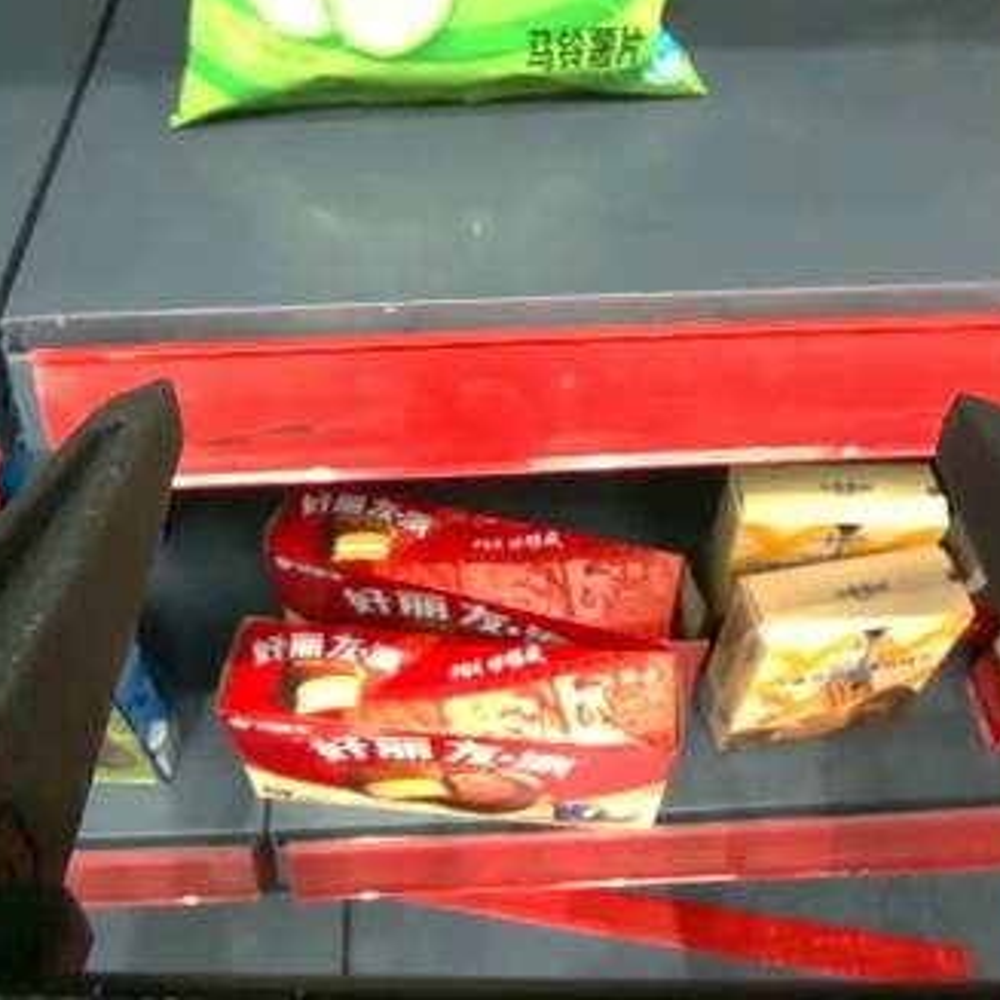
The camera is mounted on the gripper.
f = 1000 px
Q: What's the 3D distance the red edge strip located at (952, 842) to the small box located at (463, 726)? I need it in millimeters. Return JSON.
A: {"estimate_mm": 332}
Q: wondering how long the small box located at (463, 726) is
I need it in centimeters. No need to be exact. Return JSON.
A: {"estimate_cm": 23}
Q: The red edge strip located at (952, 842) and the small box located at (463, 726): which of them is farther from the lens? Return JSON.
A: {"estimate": "red edge strip"}
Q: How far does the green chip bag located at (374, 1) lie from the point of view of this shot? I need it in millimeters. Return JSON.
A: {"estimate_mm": 297}
